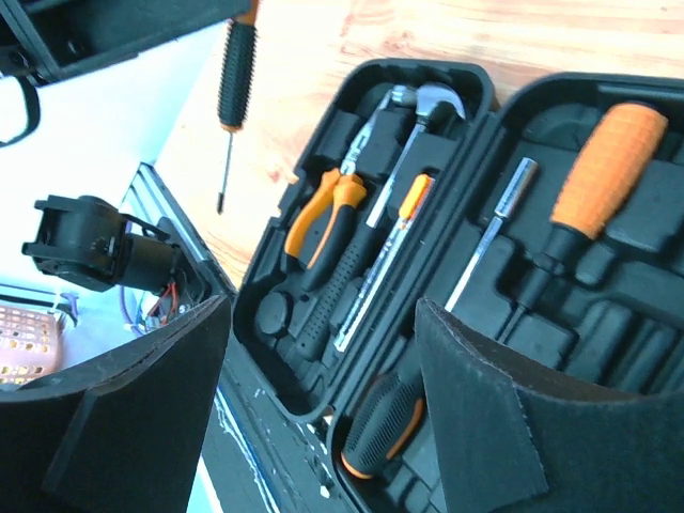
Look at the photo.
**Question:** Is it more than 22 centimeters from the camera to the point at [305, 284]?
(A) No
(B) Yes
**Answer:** (B) Yes

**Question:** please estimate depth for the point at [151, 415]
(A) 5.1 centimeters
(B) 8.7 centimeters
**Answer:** (B) 8.7 centimeters

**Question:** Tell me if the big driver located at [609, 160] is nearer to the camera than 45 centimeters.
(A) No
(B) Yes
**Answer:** (B) Yes

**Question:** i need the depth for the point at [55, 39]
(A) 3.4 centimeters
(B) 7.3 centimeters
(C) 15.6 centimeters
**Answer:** (C) 15.6 centimeters

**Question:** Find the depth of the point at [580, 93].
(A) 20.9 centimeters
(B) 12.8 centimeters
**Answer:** (A) 20.9 centimeters

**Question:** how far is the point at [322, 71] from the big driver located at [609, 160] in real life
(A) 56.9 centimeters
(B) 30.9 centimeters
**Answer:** (B) 30.9 centimeters

